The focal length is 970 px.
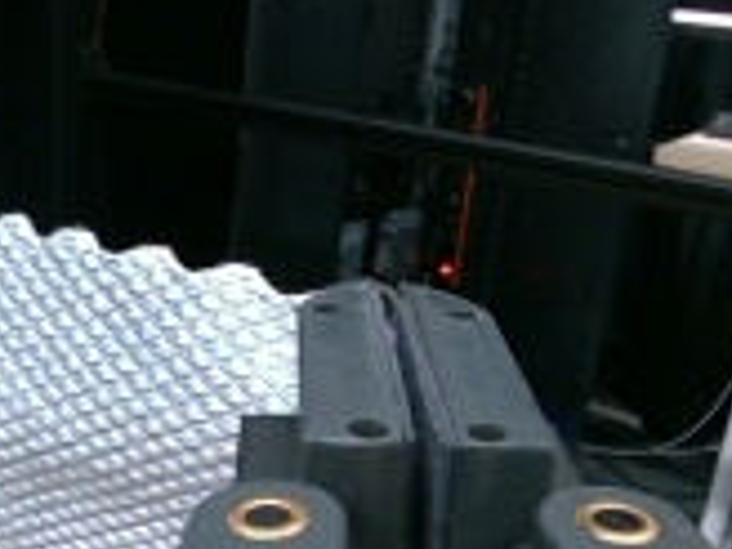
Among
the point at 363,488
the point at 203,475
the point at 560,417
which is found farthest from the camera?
the point at 560,417

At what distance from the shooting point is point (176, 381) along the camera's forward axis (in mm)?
123

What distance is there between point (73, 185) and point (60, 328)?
1.409m

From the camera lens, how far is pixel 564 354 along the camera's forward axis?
65.67 inches

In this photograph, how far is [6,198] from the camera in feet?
4.835

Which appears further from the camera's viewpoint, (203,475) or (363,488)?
(203,475)

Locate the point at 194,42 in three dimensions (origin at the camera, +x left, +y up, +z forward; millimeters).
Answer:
(273, 364, 1540)

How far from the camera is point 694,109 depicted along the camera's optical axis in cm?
193.4

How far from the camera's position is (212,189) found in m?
1.650

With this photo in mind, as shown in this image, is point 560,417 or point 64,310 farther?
point 560,417

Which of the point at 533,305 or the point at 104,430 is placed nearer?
the point at 104,430

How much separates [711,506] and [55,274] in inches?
64.54

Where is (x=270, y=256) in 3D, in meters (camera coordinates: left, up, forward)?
(0.166, 0.029, 1.653)

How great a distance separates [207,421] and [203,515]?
5.0 centimetres

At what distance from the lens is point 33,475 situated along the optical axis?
0.460ft

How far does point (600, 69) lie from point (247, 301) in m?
1.595

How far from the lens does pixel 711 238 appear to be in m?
1.916

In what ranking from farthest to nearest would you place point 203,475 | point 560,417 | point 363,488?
point 560,417 → point 203,475 → point 363,488

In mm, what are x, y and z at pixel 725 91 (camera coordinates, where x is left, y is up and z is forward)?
(-672, 341, 1890)

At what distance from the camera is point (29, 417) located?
140mm

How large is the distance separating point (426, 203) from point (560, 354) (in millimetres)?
548

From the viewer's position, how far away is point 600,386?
210.4 cm

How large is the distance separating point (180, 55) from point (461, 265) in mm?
849
